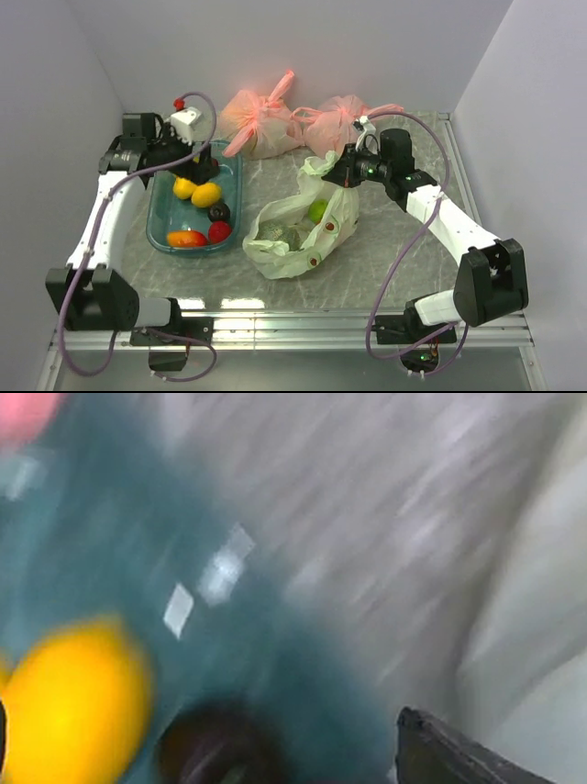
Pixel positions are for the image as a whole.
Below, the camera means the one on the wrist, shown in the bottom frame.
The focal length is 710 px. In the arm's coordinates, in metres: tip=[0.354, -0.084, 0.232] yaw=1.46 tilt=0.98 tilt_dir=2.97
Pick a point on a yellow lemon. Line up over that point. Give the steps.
Yellow lemon: at (76, 714)
Where the gripper would land: (180, 711)
Gap right in the picture ≈ -0.045 m
Gap up in the picture ≈ -0.002 m
Picture right, in the arm's axes = (cos(yaw), sin(yaw)) = (cos(1.46), sin(1.46)) = (0.111, 0.994)
Picture up, in the arm's axes = (-sin(yaw), cos(yaw)) = (-0.994, 0.111)
Move = gap right * picture right + gap up * picture up = -0.045 * (0.111, 0.994) + (-0.002) * (-0.994, 0.111) = (-0.003, -0.045) m
Target = tip + move = (0.354, -0.084) + (-0.003, -0.045) = (0.351, -0.129) m
Length of the move = sqrt((-0.003)^2 + (-0.045)^2) = 0.045 m
Lined up before moving (within 0.02 m)? 0.045 >= 0.02, so no
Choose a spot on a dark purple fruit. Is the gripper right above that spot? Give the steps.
Dark purple fruit: at (218, 764)
Where the gripper would land: (180, 711)
Gap right in the picture ≈ 0.017 m
Gap up in the picture ≈ -0.023 m
Picture right, in the arm's axes = (cos(yaw), sin(yaw)) = (cos(1.46), sin(1.46)) = (0.111, 0.994)
Picture up, in the arm's axes = (-sin(yaw), cos(yaw)) = (-0.994, 0.111)
Move = gap right * picture right + gap up * picture up = 0.017 * (0.111, 0.994) + (-0.023) * (-0.994, 0.111) = (0.025, 0.014) m
Target = tip + move = (0.354, -0.084) + (0.025, 0.014) = (0.379, -0.070) m
Length of the move = sqrt(0.025^2 + 0.014^2) = 0.029 m
Lined up (within 0.02 m)? 0.029 >= 0.02, so no
